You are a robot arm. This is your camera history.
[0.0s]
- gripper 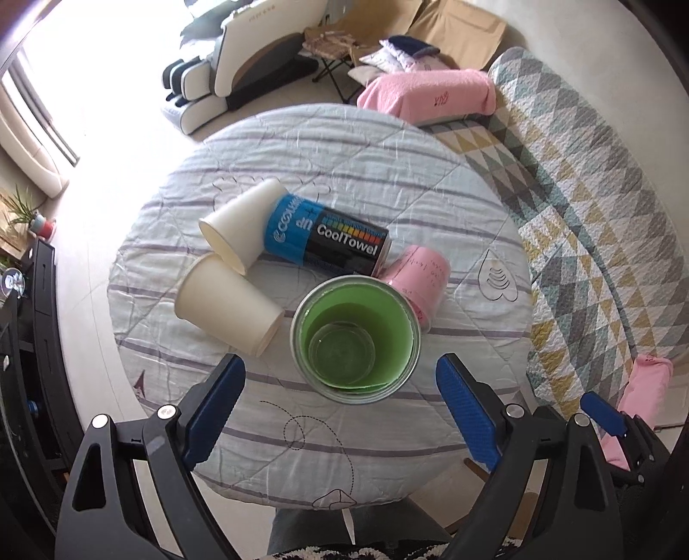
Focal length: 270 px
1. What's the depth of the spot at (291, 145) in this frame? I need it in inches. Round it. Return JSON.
{"answer_in": 13}
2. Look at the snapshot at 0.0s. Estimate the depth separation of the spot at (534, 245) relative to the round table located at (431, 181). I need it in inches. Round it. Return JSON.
{"answer_in": 15}
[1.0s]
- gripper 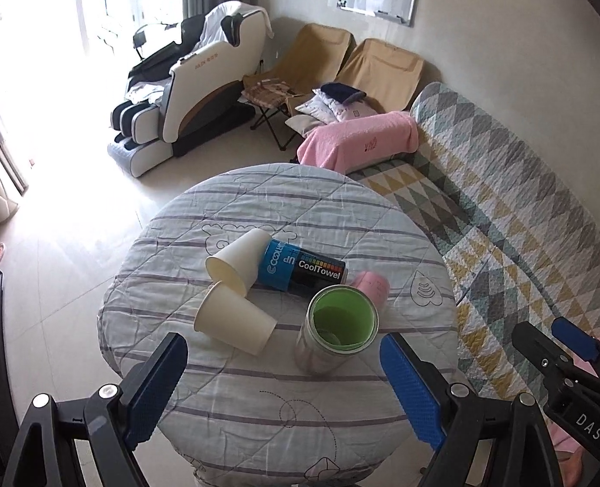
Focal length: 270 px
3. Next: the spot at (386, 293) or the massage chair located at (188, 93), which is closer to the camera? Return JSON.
{"answer": "spot at (386, 293)"}
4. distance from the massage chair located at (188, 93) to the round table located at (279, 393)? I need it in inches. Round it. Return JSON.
{"answer_in": 66}
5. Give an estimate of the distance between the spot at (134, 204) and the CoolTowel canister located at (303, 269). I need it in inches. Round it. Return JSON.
{"answer_in": 60}
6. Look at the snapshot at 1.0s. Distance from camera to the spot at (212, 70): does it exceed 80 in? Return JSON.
{"answer": false}
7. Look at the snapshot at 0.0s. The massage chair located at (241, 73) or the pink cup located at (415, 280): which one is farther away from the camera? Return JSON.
{"answer": "massage chair"}
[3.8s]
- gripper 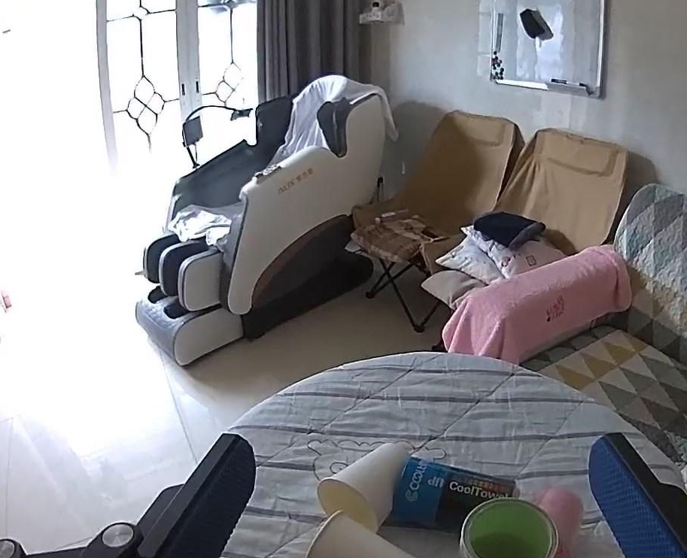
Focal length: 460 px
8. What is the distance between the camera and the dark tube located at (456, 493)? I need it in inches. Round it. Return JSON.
{"answer_in": 15}
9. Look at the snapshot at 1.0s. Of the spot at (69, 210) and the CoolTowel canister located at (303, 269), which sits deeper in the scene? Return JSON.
{"answer": "spot at (69, 210)"}
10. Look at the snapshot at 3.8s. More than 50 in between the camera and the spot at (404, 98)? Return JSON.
{"answer": true}
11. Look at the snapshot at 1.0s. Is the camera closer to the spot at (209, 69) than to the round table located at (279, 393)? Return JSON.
{"answer": false}
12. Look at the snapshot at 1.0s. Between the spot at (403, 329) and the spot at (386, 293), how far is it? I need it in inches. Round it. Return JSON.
{"answer_in": 3}
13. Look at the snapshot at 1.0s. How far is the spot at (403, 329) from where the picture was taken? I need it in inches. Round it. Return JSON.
{"answer_in": 14}
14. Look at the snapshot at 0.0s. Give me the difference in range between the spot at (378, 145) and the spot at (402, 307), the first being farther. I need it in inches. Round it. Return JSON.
{"answer_in": 8}
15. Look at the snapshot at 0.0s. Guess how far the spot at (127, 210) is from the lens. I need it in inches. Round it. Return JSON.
{"answer_in": 45}
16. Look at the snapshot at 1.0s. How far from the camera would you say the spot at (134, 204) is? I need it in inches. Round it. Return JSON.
{"answer_in": 56}
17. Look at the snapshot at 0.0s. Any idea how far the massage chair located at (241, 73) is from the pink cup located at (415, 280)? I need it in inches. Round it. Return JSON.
{"answer_in": 66}
